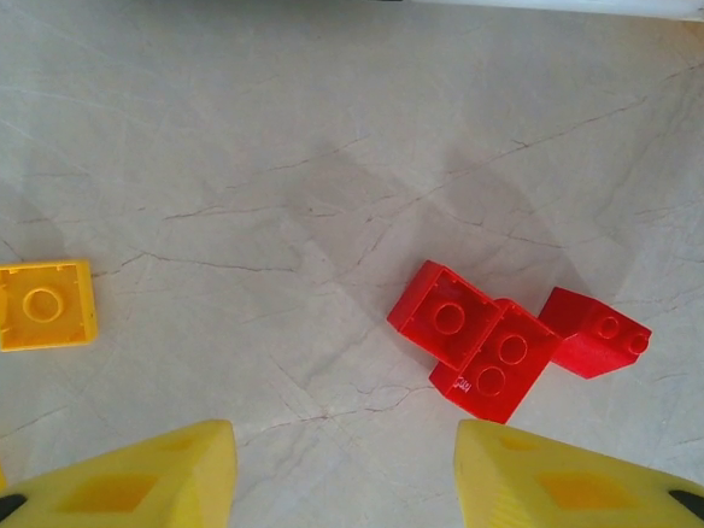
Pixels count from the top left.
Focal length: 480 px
- State how much farther from the camera point (258, 493) is than point (212, 456). Reply in plain English.
- How much farther point (258, 493) is than point (212, 456) from the camera: 131 mm.
- I'd like the distance from the camera to point (328, 95). Reply in plain English.
- From the lens, point (328, 95) is about 190 mm away.
- Can you estimate how far point (212, 456) is from point (86, 232)? Reply in plain English.
- The direct distance between point (86, 232) and point (212, 456) works out to 138 mm.
- Which of point (590, 204) or point (86, 232) is the shorter distance from the camera? Reply in plain English.
- In the comparison between point (590, 204) and point (86, 232), the closer to the camera is point (86, 232).
- Estimate the distance from the camera to point (164, 47). Reply in plain English.
- Point (164, 47) sits 177 mm from the camera.
- Estimate how far from the lens point (288, 115) is. Reply in plain English.
- Point (288, 115) lies at roughly 188 mm from the camera.
